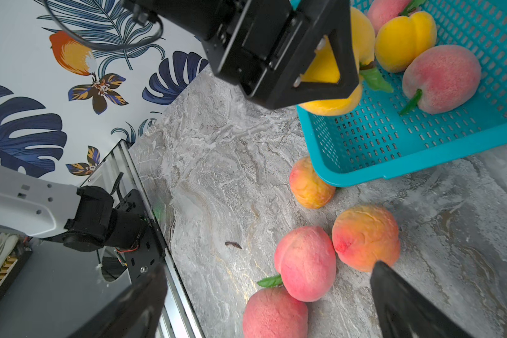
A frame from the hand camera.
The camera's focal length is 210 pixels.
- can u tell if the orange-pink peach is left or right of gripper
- Right
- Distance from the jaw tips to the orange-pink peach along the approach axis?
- About 99mm
